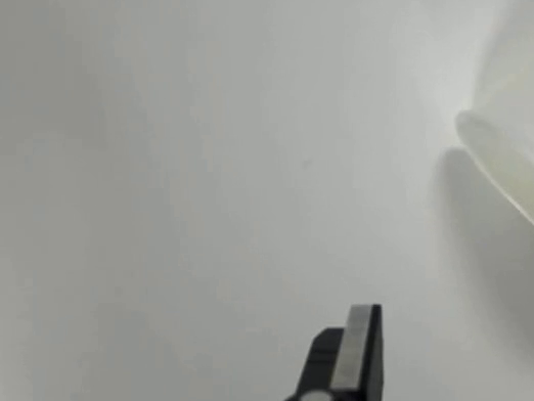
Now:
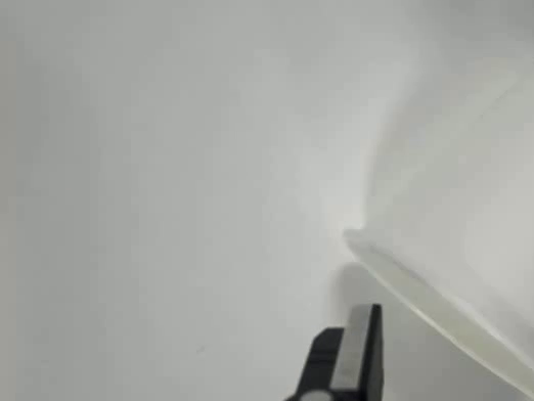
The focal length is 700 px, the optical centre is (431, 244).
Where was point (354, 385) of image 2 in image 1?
on the gripper
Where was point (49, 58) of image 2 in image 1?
out of view
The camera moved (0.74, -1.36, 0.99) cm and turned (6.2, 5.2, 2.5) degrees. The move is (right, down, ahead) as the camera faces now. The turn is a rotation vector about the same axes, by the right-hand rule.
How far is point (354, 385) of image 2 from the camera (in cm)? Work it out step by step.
Same point in image 1: it moves with the camera, so can't triangulate
Depth by eye ≈ 12.0 cm
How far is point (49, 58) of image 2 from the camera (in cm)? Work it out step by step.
Same point in image 1: out of view, so can't triangulate
Depth by eye ≈ 17.0 cm
